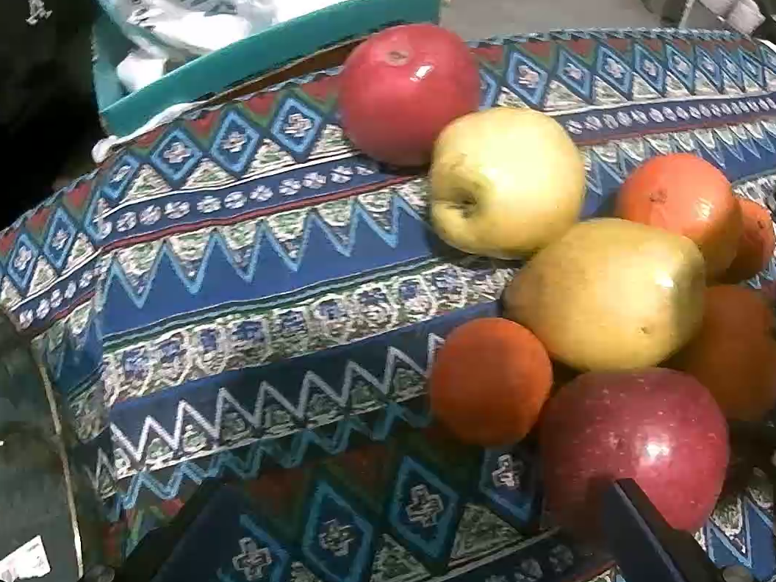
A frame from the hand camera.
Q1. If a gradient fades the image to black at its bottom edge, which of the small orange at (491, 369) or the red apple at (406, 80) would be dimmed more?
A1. the small orange

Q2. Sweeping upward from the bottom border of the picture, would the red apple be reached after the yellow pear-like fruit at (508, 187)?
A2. yes

